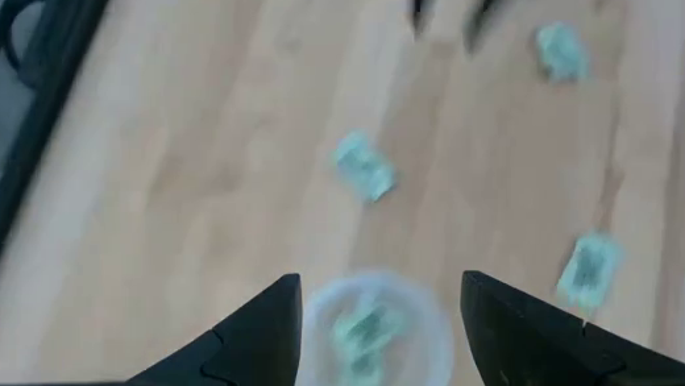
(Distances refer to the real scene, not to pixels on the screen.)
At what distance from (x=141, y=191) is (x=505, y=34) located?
1.172 ft

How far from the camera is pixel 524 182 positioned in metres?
0.354

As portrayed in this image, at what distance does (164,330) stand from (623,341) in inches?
13.78

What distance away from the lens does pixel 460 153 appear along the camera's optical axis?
1.198 ft

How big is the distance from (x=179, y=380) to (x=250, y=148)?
0.338 m

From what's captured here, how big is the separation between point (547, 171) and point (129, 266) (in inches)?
14.28

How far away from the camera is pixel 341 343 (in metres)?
0.325

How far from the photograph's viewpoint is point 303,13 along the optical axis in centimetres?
41.6

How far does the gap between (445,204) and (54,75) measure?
381mm

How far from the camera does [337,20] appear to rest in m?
0.411

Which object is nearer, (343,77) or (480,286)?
(480,286)

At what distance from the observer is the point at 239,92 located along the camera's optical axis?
0.399 metres

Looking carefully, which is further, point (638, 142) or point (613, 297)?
point (638, 142)

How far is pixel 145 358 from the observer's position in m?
0.340

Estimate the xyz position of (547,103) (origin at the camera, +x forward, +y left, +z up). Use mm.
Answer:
(371, -177, 77)

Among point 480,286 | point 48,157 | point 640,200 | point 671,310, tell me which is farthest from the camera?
point 48,157

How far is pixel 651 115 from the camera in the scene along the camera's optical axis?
36.0 centimetres

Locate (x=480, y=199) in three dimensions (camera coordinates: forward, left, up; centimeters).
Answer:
(35.3, -11.4, -0.6)

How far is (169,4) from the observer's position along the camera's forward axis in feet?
1.417

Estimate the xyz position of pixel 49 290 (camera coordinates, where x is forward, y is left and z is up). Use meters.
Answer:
(0.363, 0.255, -0.085)

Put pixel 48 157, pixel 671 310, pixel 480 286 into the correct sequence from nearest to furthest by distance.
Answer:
pixel 480 286 < pixel 671 310 < pixel 48 157

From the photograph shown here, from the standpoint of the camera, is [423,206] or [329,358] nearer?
[329,358]

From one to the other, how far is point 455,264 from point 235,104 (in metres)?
0.241
